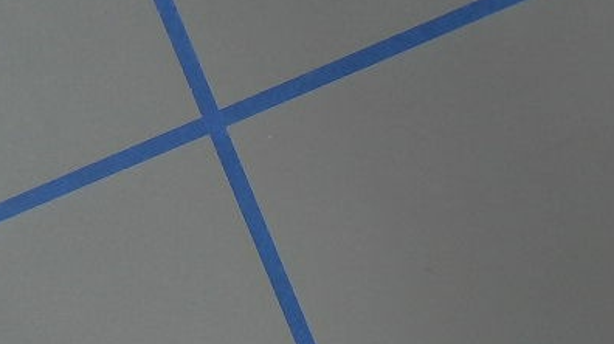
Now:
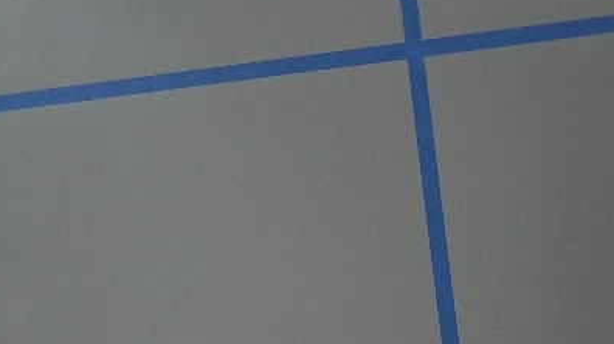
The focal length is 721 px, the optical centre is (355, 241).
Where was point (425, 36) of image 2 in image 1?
[221, 105]
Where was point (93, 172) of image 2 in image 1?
out of view
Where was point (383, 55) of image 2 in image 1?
[183, 136]
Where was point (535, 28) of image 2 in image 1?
[330, 66]
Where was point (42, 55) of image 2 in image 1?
out of view
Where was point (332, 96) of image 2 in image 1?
[145, 192]
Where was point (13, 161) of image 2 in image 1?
out of view
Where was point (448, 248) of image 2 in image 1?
[305, 314]
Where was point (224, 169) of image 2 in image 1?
[58, 296]
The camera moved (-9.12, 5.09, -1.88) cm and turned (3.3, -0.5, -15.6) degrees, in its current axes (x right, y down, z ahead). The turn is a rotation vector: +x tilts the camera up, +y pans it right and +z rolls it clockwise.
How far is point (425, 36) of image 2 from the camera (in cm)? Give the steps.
Same point in image 1: (221, 105)
Lens distortion: small
Without the rotation = (221, 105) rotated by (-3.3, 0.5, 15.6) degrees = (264, 118)
Parallax in x = 264 − 425 = -161 px
Pixels from centre = 264 − 355 = -91 px
Depth = (focal length × move right − pixels from centre × move ahead) / parallax = (721 × (-9.12) − (-91) × (-1.88)) / (-161) = (-6575.52 − 171.08) / (-161) = -6746.6 / (-161) = 41.9 cm
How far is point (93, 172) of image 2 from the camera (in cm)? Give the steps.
Same point in image 1: out of view, so can't triangulate
Depth ≈ 42.7 cm
